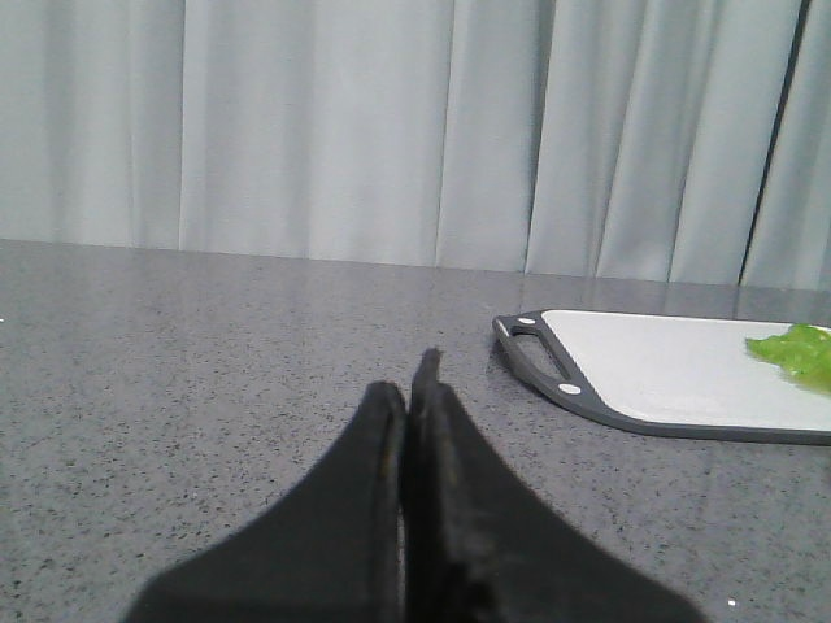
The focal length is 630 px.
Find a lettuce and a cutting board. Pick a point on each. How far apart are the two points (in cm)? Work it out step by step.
Lettuce: at (800, 351), depth: about 50.7 cm
Cutting board: at (651, 375), depth: about 47.8 cm
Difference in the image plane: about 12.8 cm
Depth difference = 50.7 - 47.8 = 2.9 cm
Total distance = sqrt(difference in the image plane^2 + depth difference^2) = sqrt(12.8^2 + 2.9^2) = 13.1 cm
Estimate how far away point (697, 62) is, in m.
0.77
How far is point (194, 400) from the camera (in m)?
0.40
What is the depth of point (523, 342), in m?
0.55
